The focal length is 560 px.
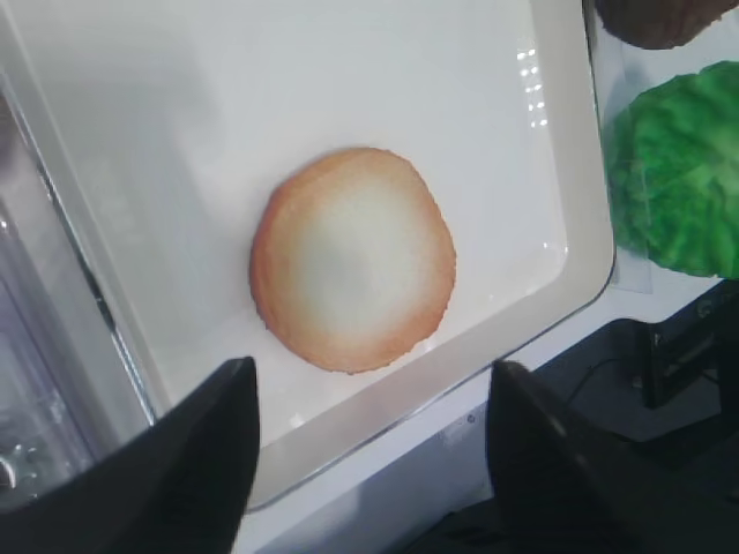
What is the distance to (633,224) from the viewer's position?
13.05 inches

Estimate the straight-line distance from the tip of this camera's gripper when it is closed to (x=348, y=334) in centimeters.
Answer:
11.8

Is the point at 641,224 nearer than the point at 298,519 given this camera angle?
No

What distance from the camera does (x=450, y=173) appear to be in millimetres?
280

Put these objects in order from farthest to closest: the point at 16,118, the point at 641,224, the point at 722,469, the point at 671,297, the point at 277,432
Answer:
the point at 722,469 → the point at 671,297 → the point at 641,224 → the point at 277,432 → the point at 16,118

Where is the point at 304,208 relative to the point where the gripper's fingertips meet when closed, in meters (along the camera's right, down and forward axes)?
(-0.028, -0.045, 0.104)

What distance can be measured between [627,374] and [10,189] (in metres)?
1.587

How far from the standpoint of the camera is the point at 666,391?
5.207ft

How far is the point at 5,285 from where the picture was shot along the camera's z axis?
187 mm

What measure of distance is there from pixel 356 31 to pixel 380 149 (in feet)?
0.166

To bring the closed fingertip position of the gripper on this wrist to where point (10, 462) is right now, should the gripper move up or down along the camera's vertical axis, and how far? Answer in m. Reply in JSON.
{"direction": "down", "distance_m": 0.044}

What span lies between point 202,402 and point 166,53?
15.2 centimetres

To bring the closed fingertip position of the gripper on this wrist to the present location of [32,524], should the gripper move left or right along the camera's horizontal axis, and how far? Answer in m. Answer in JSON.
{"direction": "left", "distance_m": 0.038}

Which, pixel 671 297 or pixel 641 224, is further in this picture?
pixel 671 297

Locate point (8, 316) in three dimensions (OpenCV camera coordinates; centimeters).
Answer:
(-12.0, 2.2, 18.9)

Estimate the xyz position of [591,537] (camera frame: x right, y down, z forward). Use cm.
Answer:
(2.7, 3.5, 7.0)

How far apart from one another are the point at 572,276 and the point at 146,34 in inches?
9.76

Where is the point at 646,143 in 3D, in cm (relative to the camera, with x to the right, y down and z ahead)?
(15.2, -6.0, 31.6)

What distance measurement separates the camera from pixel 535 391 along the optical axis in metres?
0.100

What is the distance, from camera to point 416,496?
0.557 m

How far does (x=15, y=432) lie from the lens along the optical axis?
195mm

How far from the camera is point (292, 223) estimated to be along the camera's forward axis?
223 mm

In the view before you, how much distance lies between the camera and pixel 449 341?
0.965 ft

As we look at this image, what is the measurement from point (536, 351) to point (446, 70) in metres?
0.167

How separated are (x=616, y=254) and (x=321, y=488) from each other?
20.0 cm

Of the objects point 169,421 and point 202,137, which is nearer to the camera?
point 169,421

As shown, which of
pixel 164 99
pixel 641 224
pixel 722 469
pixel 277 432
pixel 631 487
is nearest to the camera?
pixel 631 487
